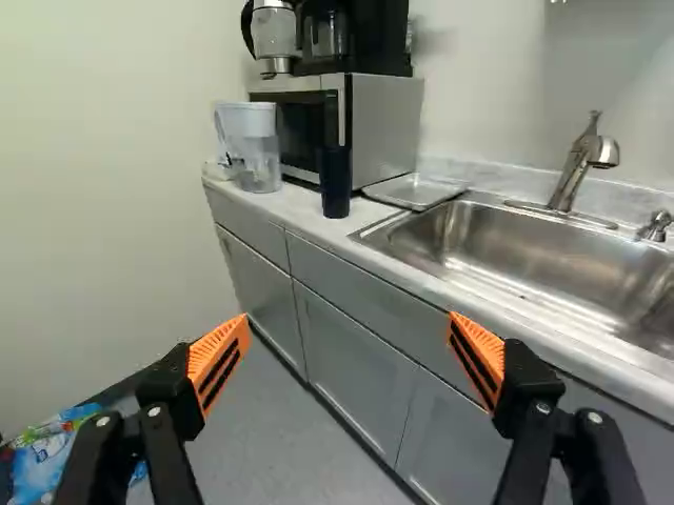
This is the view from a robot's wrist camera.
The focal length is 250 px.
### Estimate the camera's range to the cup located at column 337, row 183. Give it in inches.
23.6

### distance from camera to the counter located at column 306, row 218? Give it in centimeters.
66.0

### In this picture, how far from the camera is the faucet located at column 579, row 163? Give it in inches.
22.0

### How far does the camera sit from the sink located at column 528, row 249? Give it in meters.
0.701

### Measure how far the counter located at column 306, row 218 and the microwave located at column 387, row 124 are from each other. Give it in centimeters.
39.3

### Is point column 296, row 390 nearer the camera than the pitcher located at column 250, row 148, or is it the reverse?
pitcher located at column 250, row 148

